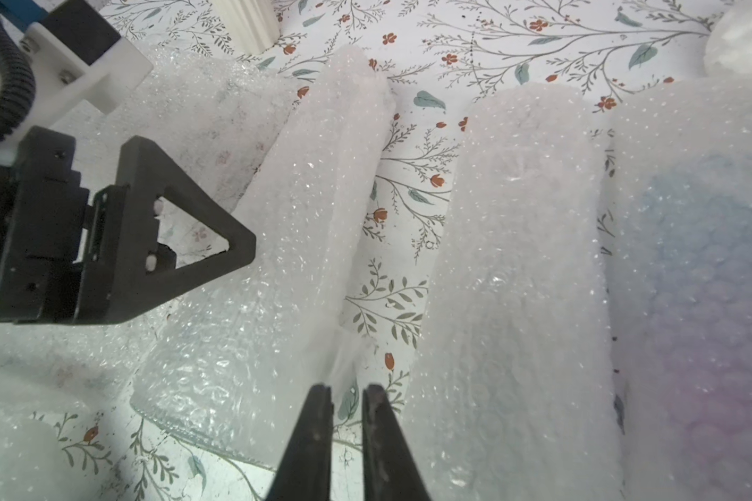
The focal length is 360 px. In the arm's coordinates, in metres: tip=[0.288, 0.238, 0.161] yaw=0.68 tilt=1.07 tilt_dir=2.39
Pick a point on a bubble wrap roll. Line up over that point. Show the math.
Bubble wrap roll: at (735, 262)
Going straight down, the gripper lands at: (411, 436)
Gap right in the image: about 0.156 m
Gap up in the image: about 0.058 m
Image right, in the arm's axes = (cos(yaw), sin(yaw)) = (cos(0.68), sin(0.68)) = (0.778, 0.629)
Image up, in the arm's axes = (-sin(yaw), cos(yaw)) = (-0.629, 0.778)
Move = gap right * image right + gap up * image up = 0.156 * (0.778, 0.629) + 0.058 * (-0.629, 0.778) = (0.085, 0.143) m
Goal = tip + move = (0.288, 0.238) + (0.085, 0.143) = (0.373, 0.381) m
Distance to move = sqrt(0.085^2 + 0.143^2) = 0.166 m
Already lined up (within 0.02 m)? 0.166 >= 0.02, so no
